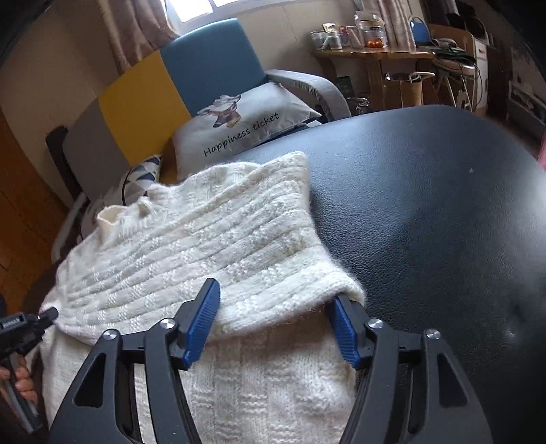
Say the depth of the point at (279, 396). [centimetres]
8.6
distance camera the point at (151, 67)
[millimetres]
611
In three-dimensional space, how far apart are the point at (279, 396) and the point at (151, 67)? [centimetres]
109.1
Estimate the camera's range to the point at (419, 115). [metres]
0.214
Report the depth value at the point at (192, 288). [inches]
5.7
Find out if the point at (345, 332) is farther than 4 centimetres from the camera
Yes
